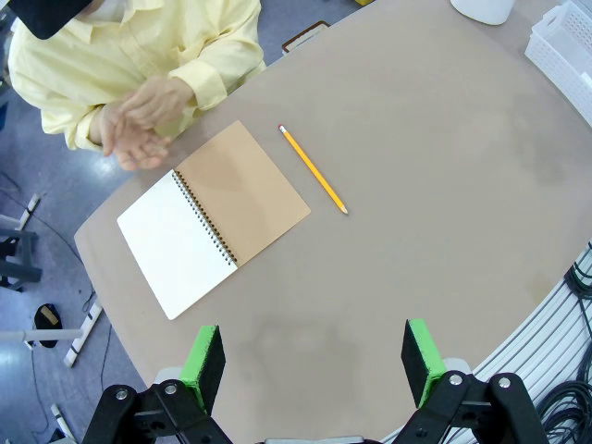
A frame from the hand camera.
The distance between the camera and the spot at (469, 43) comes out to fifty centimetres.
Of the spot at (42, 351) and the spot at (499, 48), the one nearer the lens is the spot at (499, 48).
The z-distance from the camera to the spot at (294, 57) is fifty-five centimetres.
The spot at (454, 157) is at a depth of forty-seven centimetres.
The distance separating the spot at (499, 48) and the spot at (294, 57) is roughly thirty-nine centimetres.
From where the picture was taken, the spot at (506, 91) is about forty-seven centimetres away.
